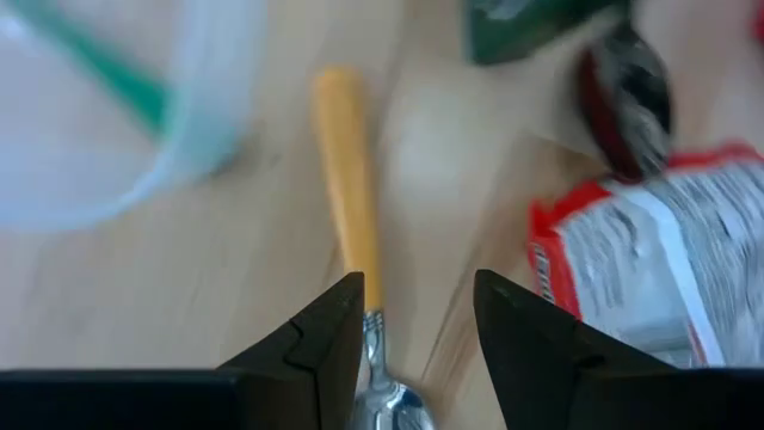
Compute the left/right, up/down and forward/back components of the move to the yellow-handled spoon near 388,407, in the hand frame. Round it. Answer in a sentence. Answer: Go 0.01 m to the left, 0.08 m down and 0.03 m forward.
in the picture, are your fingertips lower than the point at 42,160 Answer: Yes.
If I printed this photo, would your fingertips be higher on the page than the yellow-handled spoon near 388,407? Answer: Yes.
